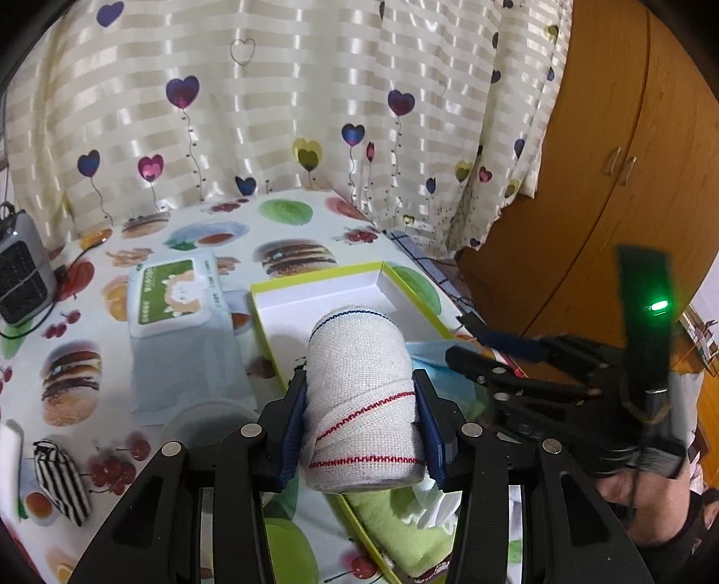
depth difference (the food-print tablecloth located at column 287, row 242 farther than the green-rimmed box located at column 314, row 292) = 8.3 cm
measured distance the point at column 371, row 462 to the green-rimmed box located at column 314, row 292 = 22.2 cm
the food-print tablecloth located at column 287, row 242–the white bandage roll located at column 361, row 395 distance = 31.4 cm
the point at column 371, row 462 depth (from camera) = 7.6 cm
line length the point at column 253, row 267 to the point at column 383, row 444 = 28.8 cm
